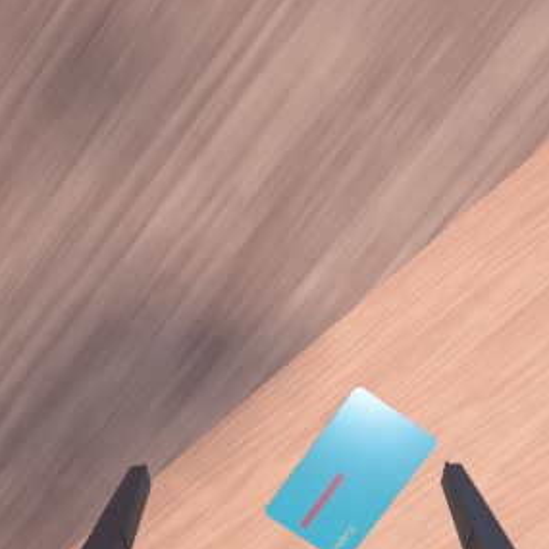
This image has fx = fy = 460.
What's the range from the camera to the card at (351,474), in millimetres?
232 millimetres
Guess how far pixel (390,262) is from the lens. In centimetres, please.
22.9 centimetres
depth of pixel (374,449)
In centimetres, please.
23.2 centimetres
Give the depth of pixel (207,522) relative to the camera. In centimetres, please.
23.5 centimetres
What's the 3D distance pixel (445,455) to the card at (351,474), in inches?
2.0 inches
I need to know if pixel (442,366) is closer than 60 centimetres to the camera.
yes
